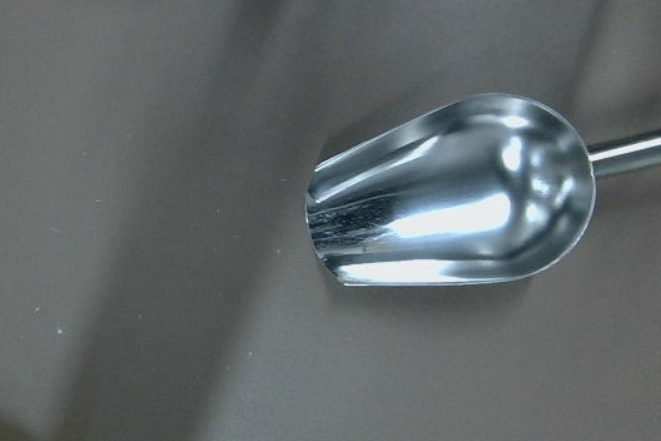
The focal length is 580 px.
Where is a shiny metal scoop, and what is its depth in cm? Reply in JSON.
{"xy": [473, 193], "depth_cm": 31.3}
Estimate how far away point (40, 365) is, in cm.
35.7
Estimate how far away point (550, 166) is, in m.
0.299
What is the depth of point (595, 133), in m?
0.334
